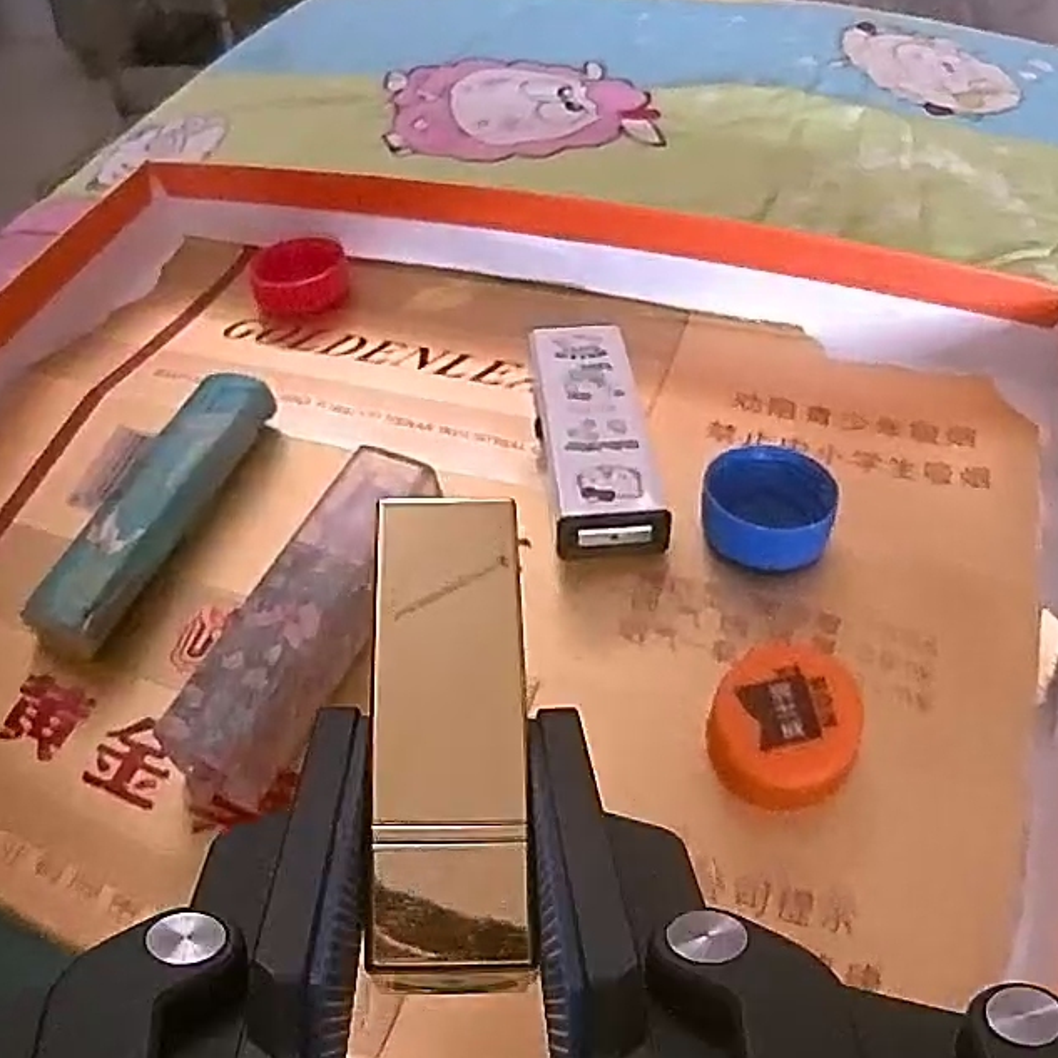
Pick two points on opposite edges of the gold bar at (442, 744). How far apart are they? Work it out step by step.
Real size ≈ 1.7 cm
Edges: (371, 744), (525, 744)
Apparent size = 525 - 371 = 154 px
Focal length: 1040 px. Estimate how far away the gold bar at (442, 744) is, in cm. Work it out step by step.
Distance from the camera = focal length · real size / apparent size = 1040 · 1.7 / 154 = 11.5 cm
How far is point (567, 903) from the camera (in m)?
0.088
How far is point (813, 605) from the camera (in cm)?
21.2
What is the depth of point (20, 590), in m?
0.241
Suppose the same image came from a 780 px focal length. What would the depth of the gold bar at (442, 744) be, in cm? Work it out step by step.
Distance from the camera = focal length · real size / apparent size = 780 · 1.7 / 154 = 8.6 cm
